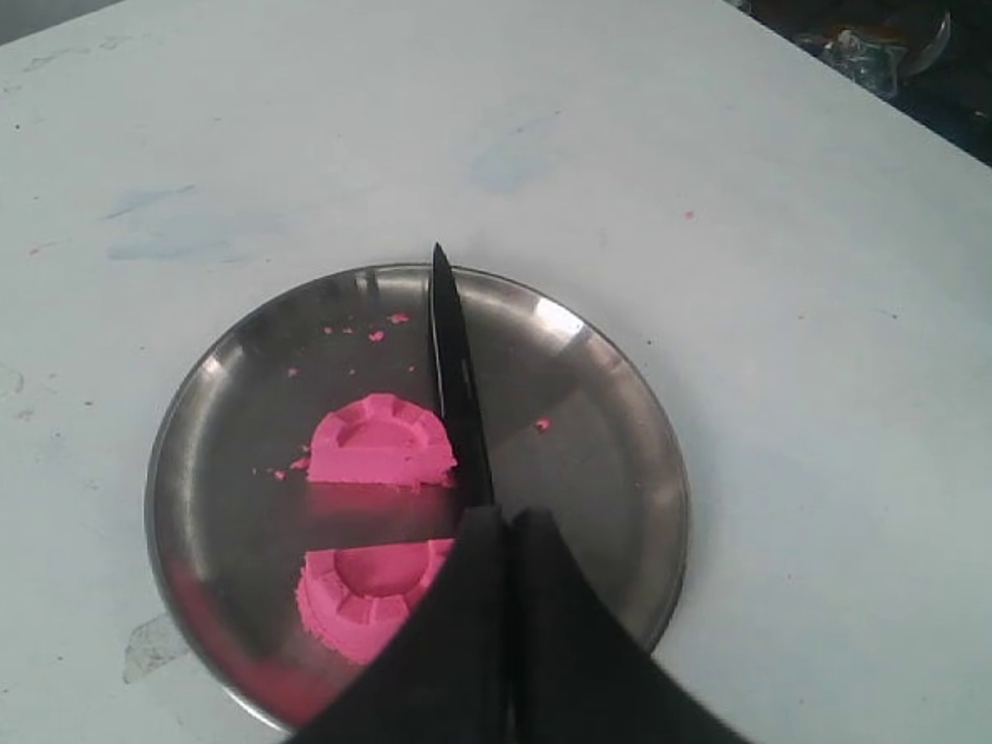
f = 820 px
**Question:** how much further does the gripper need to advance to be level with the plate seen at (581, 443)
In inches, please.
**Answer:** 11.7 in.

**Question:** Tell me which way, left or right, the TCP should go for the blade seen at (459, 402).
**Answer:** Left.

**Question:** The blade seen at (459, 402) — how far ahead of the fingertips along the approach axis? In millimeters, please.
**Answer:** 303 mm.

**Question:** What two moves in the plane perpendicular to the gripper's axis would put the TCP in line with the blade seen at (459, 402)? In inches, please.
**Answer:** 0.9 in to the left and 4.3 in down.

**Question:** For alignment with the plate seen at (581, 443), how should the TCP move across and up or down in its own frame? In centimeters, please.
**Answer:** 4.2 cm to the right and 13.3 cm down.

